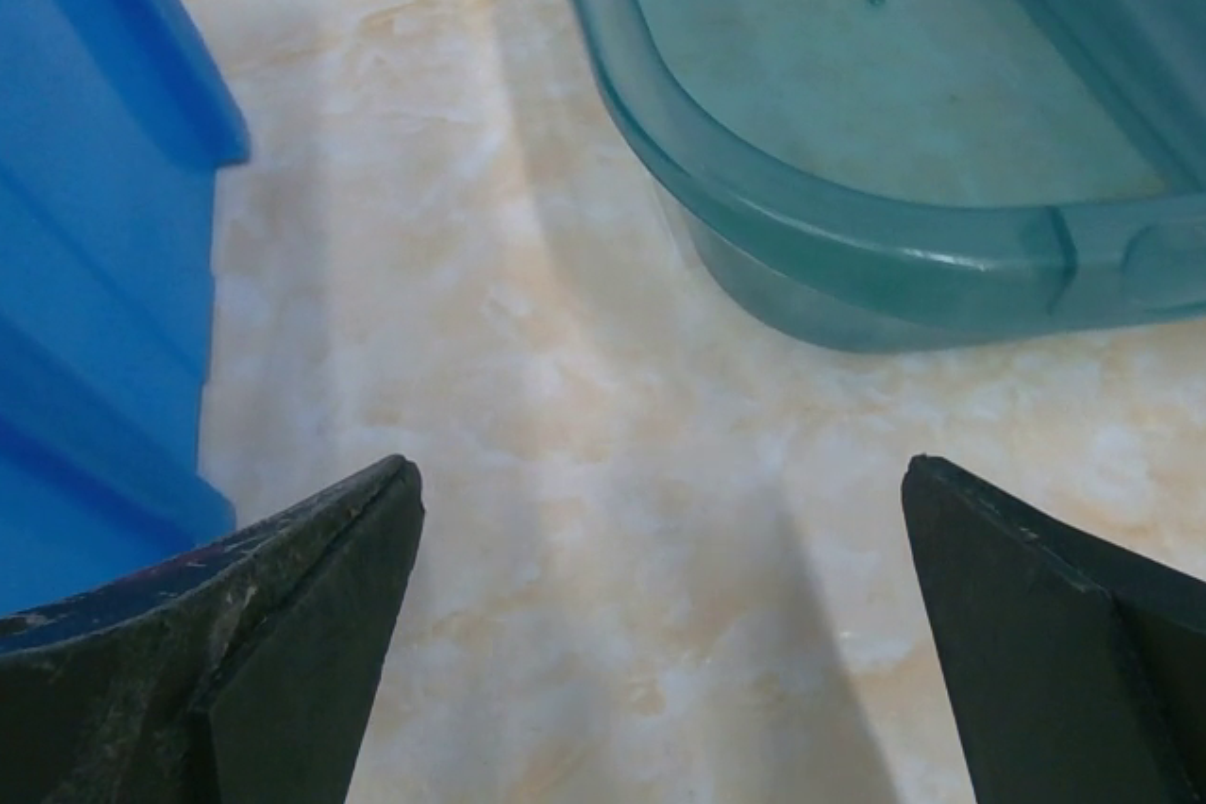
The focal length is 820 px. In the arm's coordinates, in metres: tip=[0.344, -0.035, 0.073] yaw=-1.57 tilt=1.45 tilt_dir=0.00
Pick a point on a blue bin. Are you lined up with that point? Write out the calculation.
Blue bin: pixel (63, 114)
Spot straight below the gripper: (670, 582)
Gap right in the picture ≈ -0.131 m
Gap up in the picture ≈ 0.075 m
Picture right, in the arm's axes = (cos(yaw), sin(yaw)) = (cos(-1.57), sin(-1.57)) = (0.001, -1.000)
Picture up, in the arm's axes = (-sin(yaw), cos(yaw)) = (1.000, 0.001)
Move = gap right × picture right + gap up × picture up = -0.131 × (0.001, -1.000) + 0.075 × (1.000, 0.001) = (0.075, 0.131) m
Goal = tip + move = (0.344, -0.035) + (0.075, 0.131) = (0.419, 0.096) m
Distance to move = √(0.075² + 0.131²) = 0.151 m
Lined up (within 0.02 m)? 0.151 ≥ 0.02, so no
